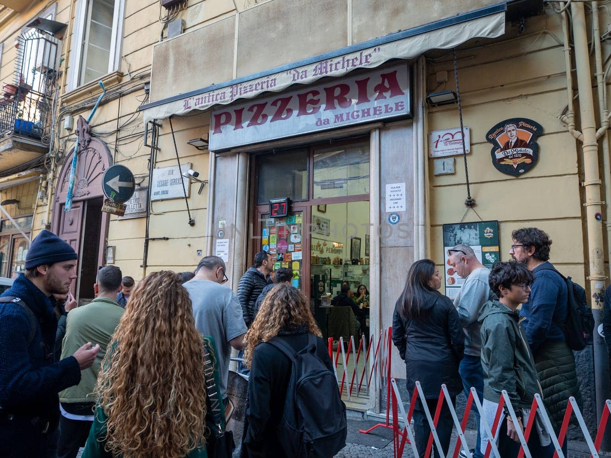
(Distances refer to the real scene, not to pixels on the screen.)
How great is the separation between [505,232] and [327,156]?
300cm

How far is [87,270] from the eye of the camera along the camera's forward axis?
1001cm

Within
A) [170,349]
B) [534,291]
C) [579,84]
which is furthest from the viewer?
[579,84]

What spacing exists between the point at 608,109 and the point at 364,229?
3.36 m

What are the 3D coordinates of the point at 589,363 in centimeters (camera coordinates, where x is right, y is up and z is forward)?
(292, -138, 431)

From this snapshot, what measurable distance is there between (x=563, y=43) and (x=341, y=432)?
496 cm

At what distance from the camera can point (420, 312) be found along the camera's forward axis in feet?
11.1

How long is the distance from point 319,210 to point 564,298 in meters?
4.15

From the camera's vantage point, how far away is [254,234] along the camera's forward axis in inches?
288

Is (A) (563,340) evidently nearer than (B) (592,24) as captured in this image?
Yes

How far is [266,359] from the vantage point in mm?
2379

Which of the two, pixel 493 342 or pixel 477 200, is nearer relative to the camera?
pixel 493 342

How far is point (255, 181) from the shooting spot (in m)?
7.47

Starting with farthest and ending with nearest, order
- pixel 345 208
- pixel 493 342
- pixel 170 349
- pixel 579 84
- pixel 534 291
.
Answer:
pixel 345 208 > pixel 579 84 > pixel 534 291 > pixel 493 342 > pixel 170 349

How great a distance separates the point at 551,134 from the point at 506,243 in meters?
1.35

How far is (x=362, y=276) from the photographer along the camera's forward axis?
815cm

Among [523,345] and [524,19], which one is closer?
[523,345]

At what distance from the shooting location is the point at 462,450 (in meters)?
3.75

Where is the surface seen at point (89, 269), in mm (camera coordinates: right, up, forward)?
(-5128, -958, 10046)

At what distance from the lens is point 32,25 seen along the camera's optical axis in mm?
11622

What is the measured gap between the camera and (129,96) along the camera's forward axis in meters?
9.21

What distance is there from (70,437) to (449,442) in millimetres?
2931

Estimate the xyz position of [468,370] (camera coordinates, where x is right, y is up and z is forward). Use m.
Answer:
(1.44, -1.26, 3.73)
